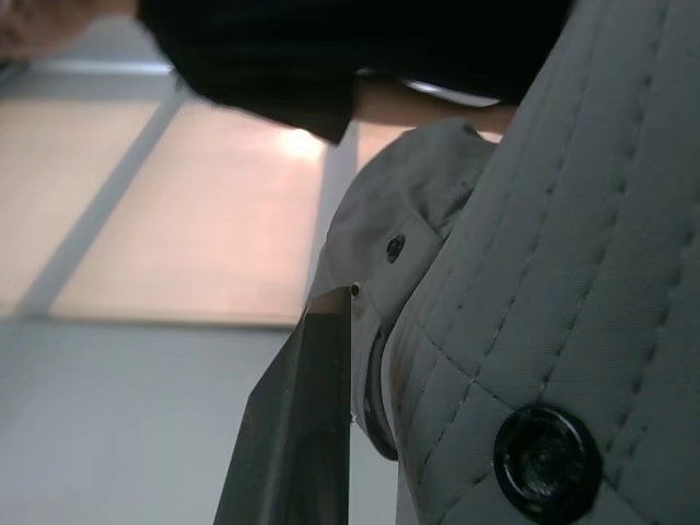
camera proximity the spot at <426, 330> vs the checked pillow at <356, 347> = checked pillow not visible
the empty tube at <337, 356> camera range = not in frame
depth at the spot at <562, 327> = 2.4 inches
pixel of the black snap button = <546, 461>
